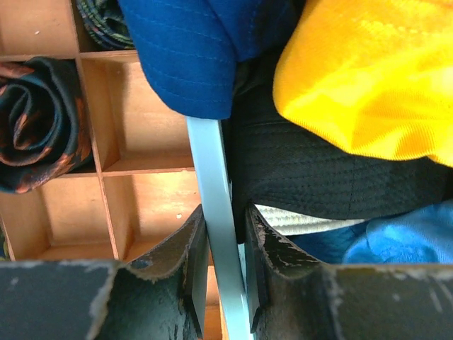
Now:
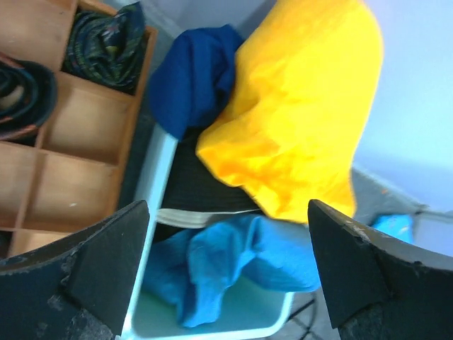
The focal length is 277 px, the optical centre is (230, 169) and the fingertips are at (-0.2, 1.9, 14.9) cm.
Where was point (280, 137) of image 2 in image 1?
out of view
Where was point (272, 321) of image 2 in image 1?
out of view
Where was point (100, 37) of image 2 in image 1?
out of view
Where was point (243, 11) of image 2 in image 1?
out of view
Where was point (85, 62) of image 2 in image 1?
[99, 22]
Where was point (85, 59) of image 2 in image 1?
[97, 15]
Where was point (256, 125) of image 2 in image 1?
out of view
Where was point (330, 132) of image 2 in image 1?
out of view
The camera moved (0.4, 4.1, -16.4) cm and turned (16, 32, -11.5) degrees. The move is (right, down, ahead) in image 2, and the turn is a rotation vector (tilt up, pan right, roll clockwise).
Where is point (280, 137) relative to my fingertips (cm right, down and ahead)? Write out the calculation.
Match in image 1: out of view, so can't triangulate
Depth by eye ≈ 24.8 cm
Right of the camera = (x - centre x) * depth / focal length = (280 - 230) * 24.8 / 277 = 4.5 cm
Down from the camera = (y - centre y) * depth / focal length = (137 - 169) * 24.8 / 277 = -2.9 cm
From the fingertips = (right, down, depth) - fingertips = (4.5, -2.9, 24.8) - (-0.2, 1.9, 14.9) = (4.7, -4.8, 9.9) cm
Is that point where the fingertips would close? no
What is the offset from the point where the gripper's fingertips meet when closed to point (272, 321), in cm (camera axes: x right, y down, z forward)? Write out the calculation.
Match in image 1: out of view, so can't triangulate
Depth by eye ≈ 34.5 cm
Right of the camera ≈ 5.3 cm
Down from the camera ≈ 19.2 cm
From the fingertips = (right, down, depth) - fingertips = (5.3, 19.2, 34.5) - (-0.2, 1.9, 14.9) = (5.5, 17.3, 19.6) cm
Is that point where the fingertips would close? no
